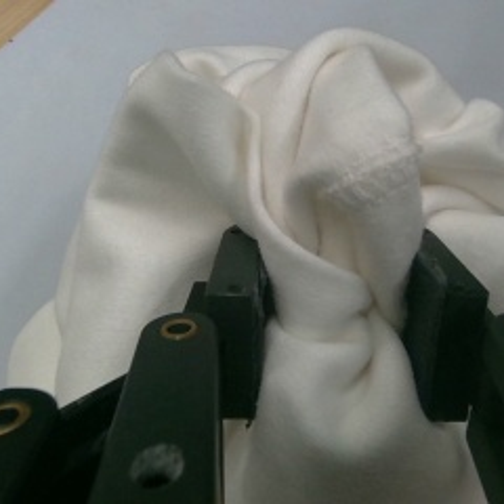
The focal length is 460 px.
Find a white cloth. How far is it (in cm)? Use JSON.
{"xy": [349, 181], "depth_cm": 7.3}
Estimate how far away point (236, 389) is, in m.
0.078
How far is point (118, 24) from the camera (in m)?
0.294
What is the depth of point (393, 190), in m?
0.073
